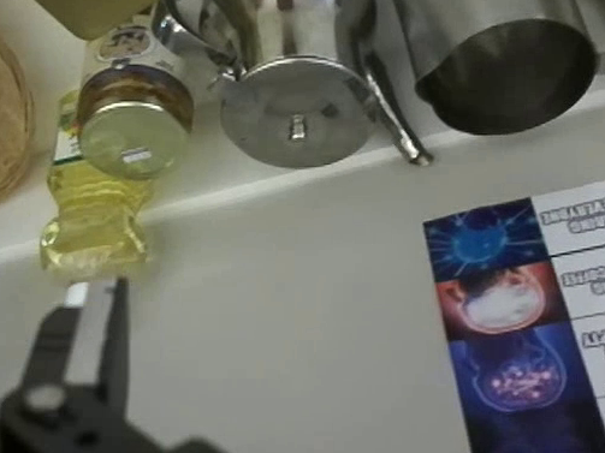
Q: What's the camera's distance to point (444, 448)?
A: 47.9 cm
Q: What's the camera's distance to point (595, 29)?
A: 54.8 cm
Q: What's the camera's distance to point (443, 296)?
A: 53.6 cm
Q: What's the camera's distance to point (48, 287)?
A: 64.1 cm
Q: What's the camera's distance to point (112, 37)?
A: 56.1 cm
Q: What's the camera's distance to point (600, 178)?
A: 54.8 cm
